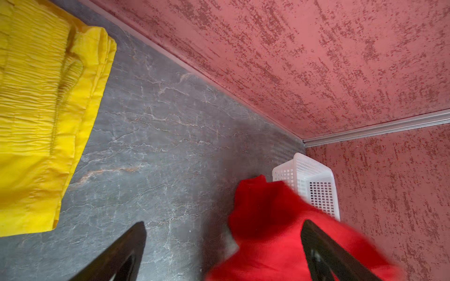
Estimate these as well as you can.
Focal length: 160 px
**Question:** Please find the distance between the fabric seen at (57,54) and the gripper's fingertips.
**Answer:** approx. 0.296 m

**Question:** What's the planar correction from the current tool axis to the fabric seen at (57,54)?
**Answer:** 0.219 m to the left and 0.089 m up

